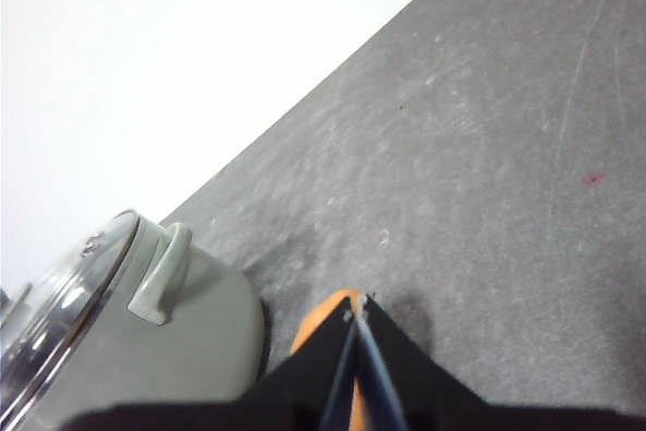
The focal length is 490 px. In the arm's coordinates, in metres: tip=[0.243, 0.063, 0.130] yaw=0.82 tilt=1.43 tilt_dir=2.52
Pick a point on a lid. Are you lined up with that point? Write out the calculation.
Lid: pixel (39, 326)
Spot straight below the gripper: below the picture
Offset right in the picture: about -0.251 m
Offset up in the picture: about 0.136 m
Picture right, in the arm's axes = (cos(yaw), sin(yaw)) = (cos(0.82), sin(0.82)) = (0.682, 0.731)
Picture up, in the arm's axes = (-sin(yaw), cos(yaw)) = (-0.731, 0.682)
Move = offset right * picture right + offset up * picture up = -0.251 * (0.682, 0.731) + 0.136 * (-0.731, 0.682) = (-0.271, -0.091) m
Goal = tip + move = (0.243, 0.063) + (-0.271, -0.091) = (-0.028, -0.028) m
Length of the move = sqrt((-0.271)^2 + (-0.091)^2) = 0.286 m
Lined up (within 0.02 m)? 0.286 >= 0.02, so no
